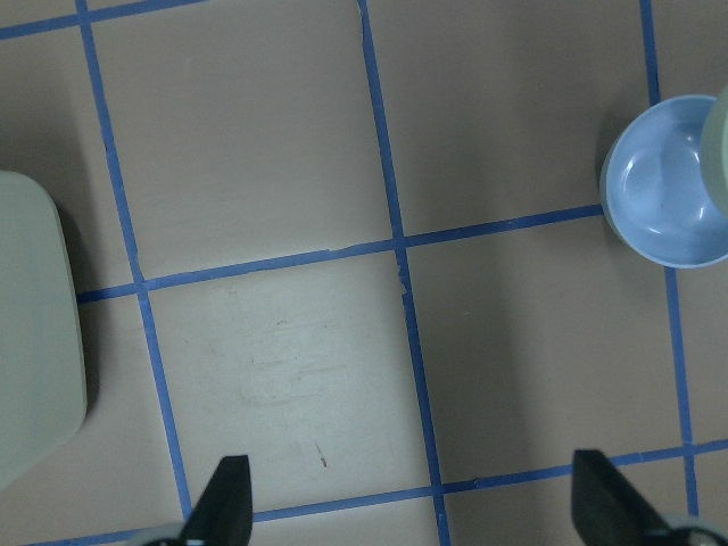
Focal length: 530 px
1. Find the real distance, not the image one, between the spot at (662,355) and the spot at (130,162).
approx. 52.0 cm
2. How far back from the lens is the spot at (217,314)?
approx. 49.0 cm
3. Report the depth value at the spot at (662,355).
approx. 49.1 cm
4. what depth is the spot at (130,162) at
approx. 47.5 cm
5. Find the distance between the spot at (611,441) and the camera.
approx. 50.0 cm
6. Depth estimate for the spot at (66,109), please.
approx. 47.0 cm
